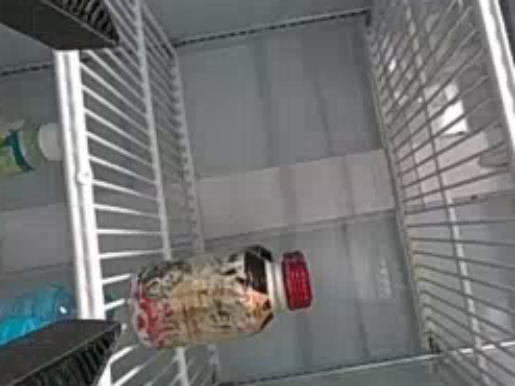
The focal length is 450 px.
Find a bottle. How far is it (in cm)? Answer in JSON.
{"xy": [207, 299], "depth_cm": 32.4}
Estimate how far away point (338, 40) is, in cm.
65.8
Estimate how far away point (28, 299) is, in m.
0.454
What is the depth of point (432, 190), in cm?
45.7
